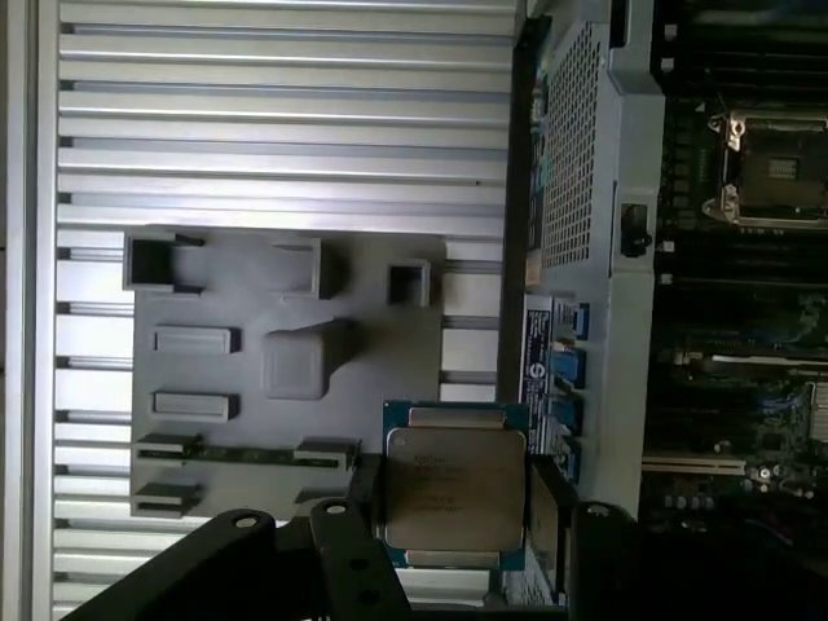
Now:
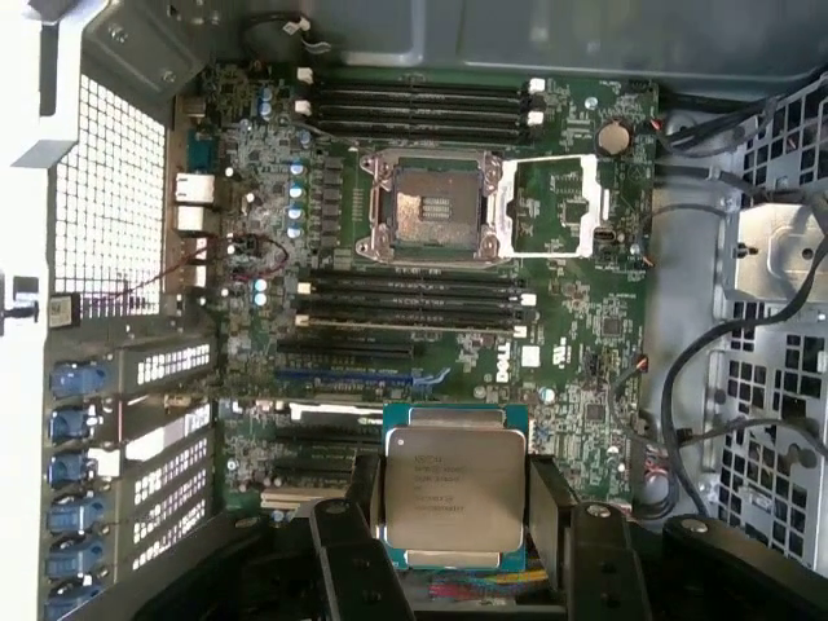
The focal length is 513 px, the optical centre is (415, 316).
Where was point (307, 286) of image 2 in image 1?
[671, 245]
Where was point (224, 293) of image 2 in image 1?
hidden
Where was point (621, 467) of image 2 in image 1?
out of view
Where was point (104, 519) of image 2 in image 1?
hidden
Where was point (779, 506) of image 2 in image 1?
out of view
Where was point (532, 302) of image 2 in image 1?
out of view
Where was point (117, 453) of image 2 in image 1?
hidden
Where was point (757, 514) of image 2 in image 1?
out of view
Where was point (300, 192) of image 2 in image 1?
hidden
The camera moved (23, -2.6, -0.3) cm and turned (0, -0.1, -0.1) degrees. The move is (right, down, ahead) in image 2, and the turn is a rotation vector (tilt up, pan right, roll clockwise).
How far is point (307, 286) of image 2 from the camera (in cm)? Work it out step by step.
In image 1: (671, 245)
Lens distortion: small
Without the rotation = (671, 245) rotated by (0, 0.1, 0.1) degrees = (672, 245)
Disparity in x = 672 − 307 = 365 px
Pixels from centre = 672 − 415 = 257 px
Depth = (focal length × move right − pixels from centre × move ahead) ÷ disparity = (513 × 23 − 257 × (-0.3)) ÷ 365 = (11799 − (-77.1)) ÷ 365 = 11876.1 ÷ 365 = 32.5 cm
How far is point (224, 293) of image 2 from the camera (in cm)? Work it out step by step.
In image 1: hidden, so can't triangulate
Depth ≈ 33.0 cm
